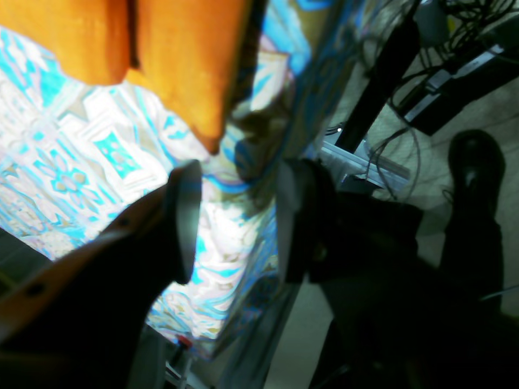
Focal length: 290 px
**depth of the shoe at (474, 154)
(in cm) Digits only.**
73.0

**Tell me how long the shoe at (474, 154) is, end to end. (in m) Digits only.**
0.199

